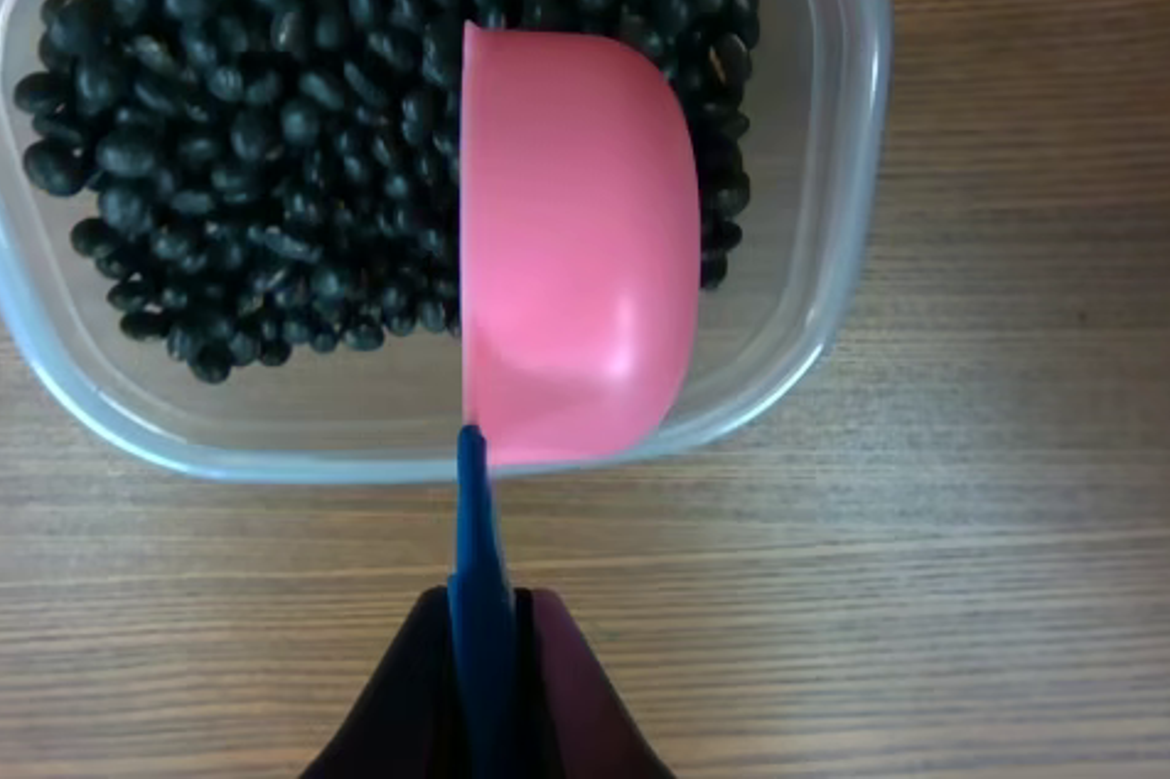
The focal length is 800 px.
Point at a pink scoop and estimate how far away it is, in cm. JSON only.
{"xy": [576, 151], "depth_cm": 11.6}
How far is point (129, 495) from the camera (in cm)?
26.4
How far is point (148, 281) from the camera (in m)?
0.16
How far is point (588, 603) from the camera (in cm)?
29.1
